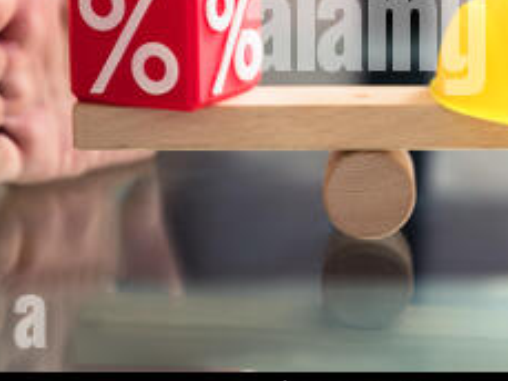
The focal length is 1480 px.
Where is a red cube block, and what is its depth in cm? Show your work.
Position in the image: (165, 25)
Opposite edges: (69, 36), (260, 12)
Span in pixels = sqrt((260 - 69)**2 + (36 - 12)**2) = 193 px
Actual span ~ 5.0 cm
Distance from the camera = focal length * actual span / span in pixels = 1480 * 5.0 / 193 = 38.3 cm
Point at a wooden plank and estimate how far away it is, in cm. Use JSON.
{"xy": [327, 122], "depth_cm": 39.9}
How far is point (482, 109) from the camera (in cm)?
39.8
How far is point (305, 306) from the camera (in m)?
0.401
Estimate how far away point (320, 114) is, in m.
0.398
